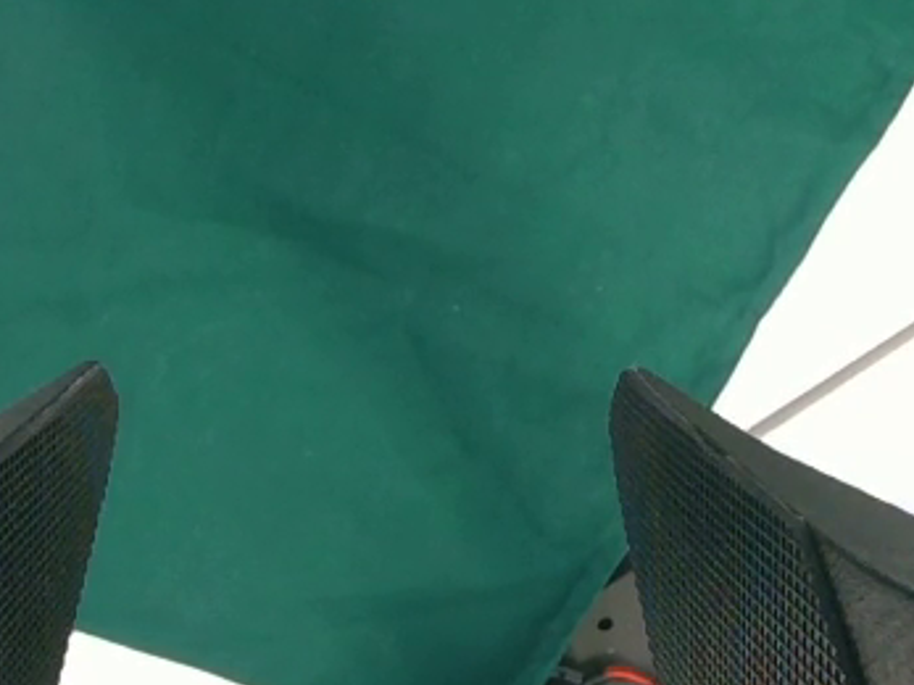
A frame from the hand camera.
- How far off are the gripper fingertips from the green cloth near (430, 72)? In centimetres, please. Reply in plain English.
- The green cloth is located 19.3 centimeters from the end effector's fingertips.
